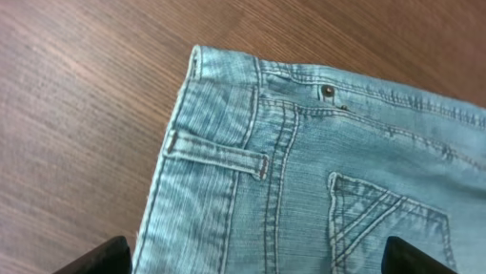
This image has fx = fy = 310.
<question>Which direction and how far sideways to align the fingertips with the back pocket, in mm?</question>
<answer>Looks like 73 mm right.</answer>
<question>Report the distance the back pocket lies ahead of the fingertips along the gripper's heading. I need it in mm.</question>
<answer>Around 83 mm to go.</answer>
